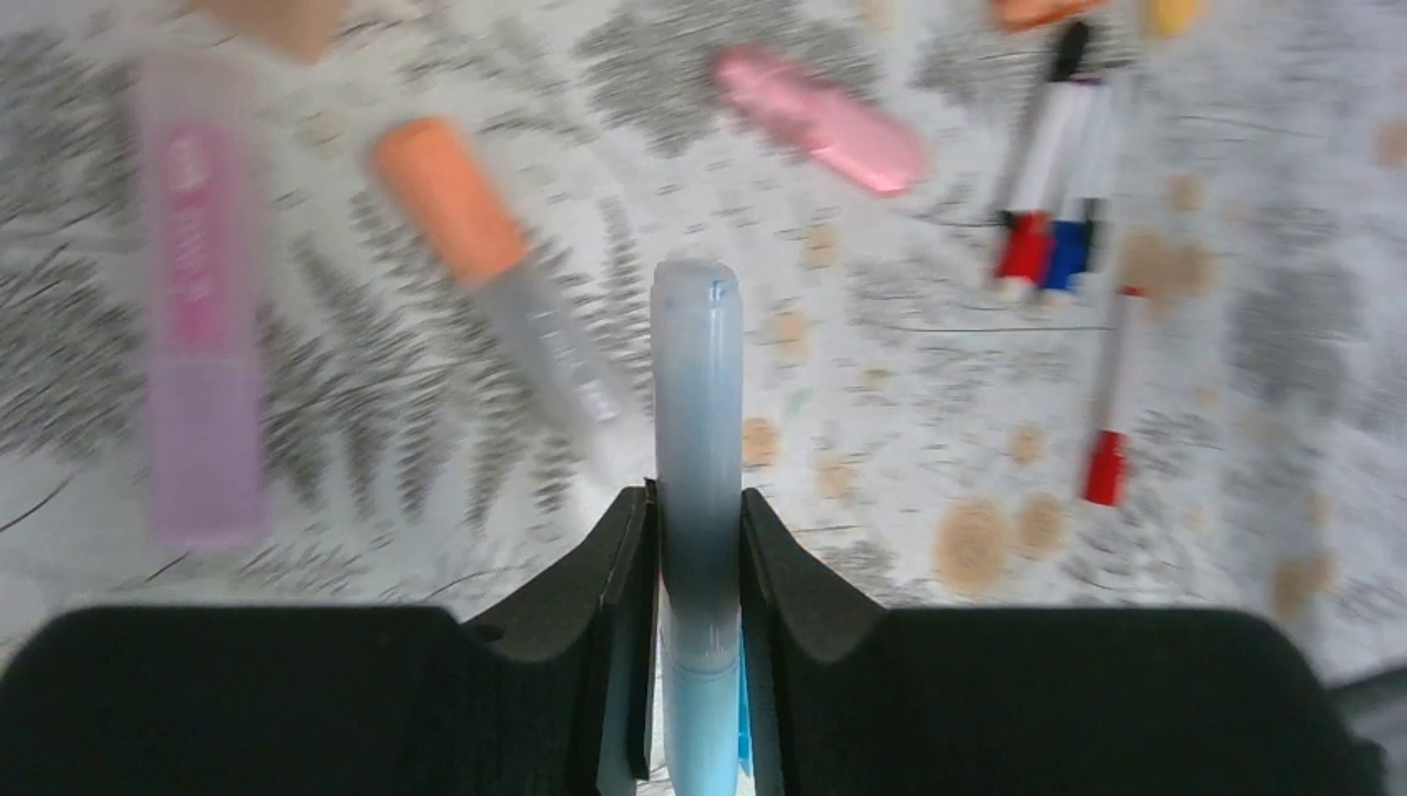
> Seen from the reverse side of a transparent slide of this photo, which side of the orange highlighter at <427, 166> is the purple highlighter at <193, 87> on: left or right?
right
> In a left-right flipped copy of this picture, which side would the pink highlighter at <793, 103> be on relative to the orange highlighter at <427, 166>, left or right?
left
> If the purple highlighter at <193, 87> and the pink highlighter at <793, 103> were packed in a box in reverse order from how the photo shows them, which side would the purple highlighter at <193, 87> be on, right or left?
right
